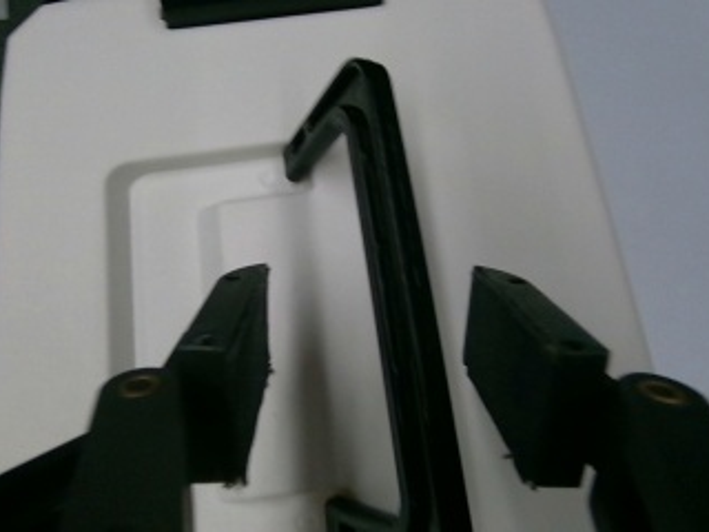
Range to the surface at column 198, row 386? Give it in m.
0.073
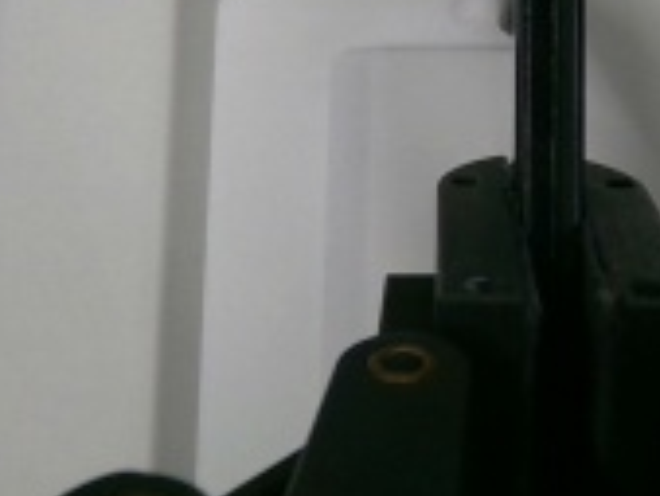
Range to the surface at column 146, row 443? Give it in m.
0.132
